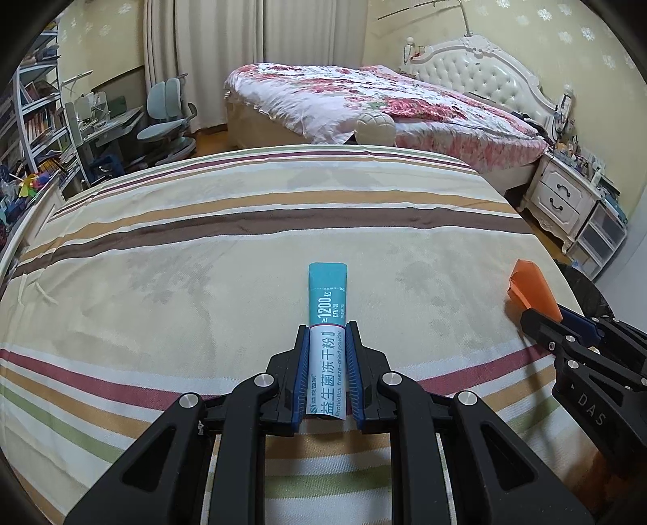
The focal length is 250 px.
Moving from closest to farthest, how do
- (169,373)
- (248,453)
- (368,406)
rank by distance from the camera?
(248,453)
(368,406)
(169,373)

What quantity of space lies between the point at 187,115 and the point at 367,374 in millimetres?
2500

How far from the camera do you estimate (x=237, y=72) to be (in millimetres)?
1221

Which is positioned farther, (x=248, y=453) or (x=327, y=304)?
(x=327, y=304)

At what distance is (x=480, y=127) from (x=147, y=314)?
1.071m

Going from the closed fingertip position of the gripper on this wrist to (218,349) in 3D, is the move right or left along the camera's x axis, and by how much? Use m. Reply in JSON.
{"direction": "left", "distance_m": 0.060}

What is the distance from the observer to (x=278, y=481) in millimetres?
80

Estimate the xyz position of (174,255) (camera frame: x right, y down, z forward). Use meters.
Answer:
(-0.120, -0.013, 0.169)

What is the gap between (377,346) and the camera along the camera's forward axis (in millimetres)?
130

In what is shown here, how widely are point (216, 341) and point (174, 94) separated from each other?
2.355m

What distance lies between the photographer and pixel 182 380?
4.29 inches

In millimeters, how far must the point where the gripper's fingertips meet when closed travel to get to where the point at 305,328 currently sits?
18

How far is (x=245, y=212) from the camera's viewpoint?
20.6 cm

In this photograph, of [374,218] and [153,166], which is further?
[153,166]

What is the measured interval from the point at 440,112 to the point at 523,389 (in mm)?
829

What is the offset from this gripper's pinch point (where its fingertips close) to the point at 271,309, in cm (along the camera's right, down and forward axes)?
(-3.2, -1.2, 1.3)

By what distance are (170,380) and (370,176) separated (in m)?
0.261

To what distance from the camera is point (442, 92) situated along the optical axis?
1.276 m

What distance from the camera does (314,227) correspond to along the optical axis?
193mm

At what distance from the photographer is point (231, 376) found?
4.49 inches

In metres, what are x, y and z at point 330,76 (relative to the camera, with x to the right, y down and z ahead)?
(0.022, -1.212, 1.182)

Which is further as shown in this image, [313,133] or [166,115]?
[166,115]

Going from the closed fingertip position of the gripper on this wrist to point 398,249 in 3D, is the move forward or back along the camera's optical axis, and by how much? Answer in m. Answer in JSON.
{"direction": "forward", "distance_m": 0.051}

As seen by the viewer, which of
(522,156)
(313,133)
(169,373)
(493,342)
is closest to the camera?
(169,373)

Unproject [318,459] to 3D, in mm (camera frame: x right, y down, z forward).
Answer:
(-4, 85, 89)

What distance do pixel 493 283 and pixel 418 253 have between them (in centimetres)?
6.7

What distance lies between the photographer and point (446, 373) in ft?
0.389
